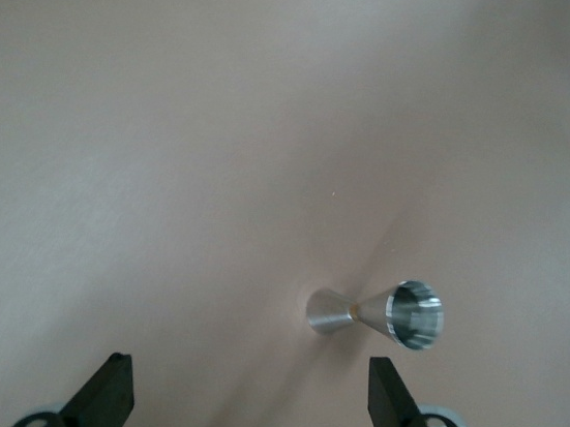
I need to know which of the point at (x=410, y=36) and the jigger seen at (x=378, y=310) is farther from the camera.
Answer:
Checking the point at (x=410, y=36) against the jigger seen at (x=378, y=310), the farther from the camera turns out to be the point at (x=410, y=36).
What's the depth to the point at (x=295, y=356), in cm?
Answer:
The point at (x=295, y=356) is at a depth of 34.5 cm.
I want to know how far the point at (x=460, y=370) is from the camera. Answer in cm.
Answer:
From the lens, the point at (x=460, y=370) is about 42.6 cm away.
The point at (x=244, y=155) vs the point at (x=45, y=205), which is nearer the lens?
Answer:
In this photo, of the point at (x=244, y=155) and the point at (x=45, y=205), the one closer to the camera is the point at (x=45, y=205).
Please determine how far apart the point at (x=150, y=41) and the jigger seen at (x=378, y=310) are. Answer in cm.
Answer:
From the point at (x=150, y=41) to the jigger seen at (x=378, y=310) it is 29.2 cm.
